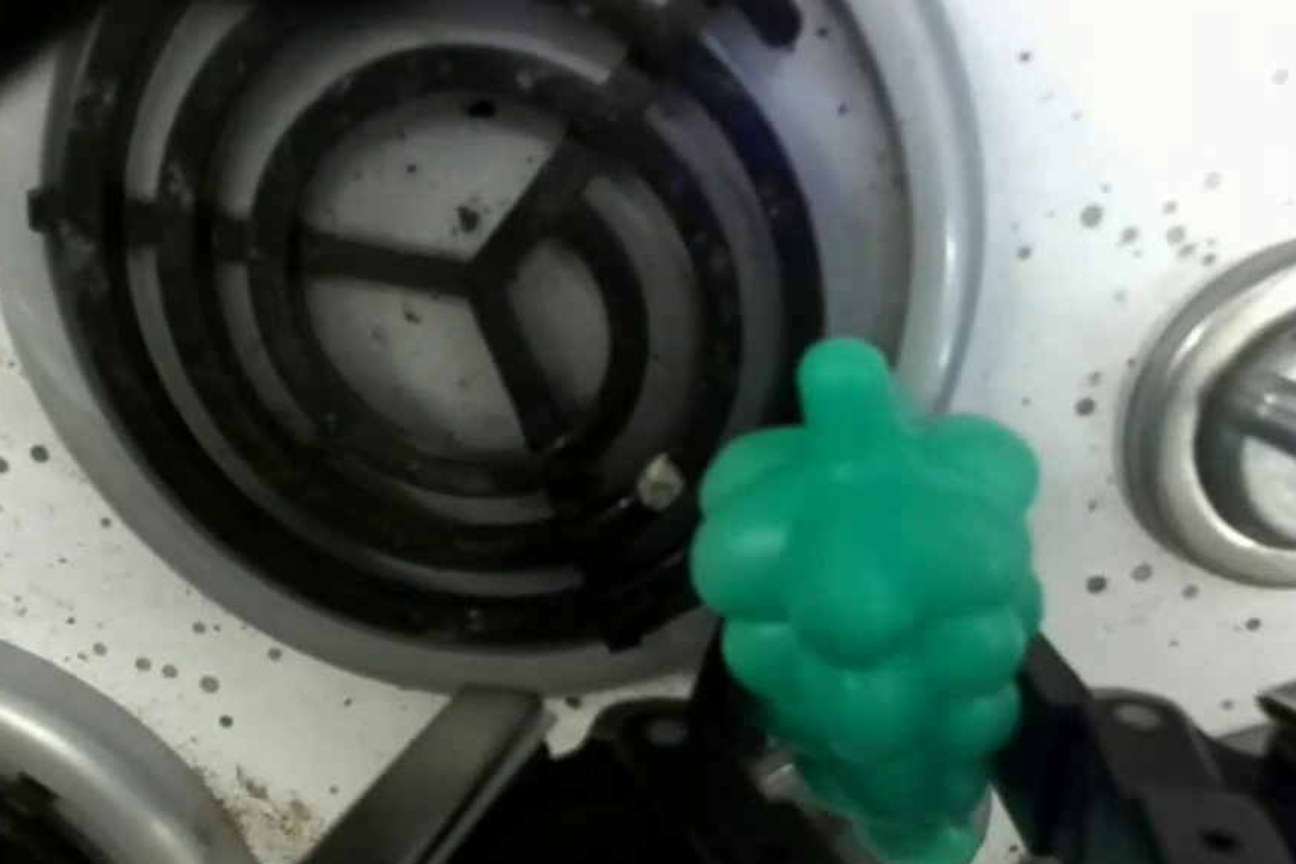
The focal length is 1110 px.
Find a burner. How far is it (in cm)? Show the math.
Position in the image: (457, 534)
Edges: (20, 344), (898, 344)
Span in pixels = 898 - 20 = 878 px
Real span ≈ 12.5 cm
Distance = focal length * real span / span in pixels = 1110 * 12.5 / 878 = 15.8 cm
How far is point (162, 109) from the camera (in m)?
0.145
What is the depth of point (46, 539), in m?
0.181
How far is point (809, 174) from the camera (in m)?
0.146
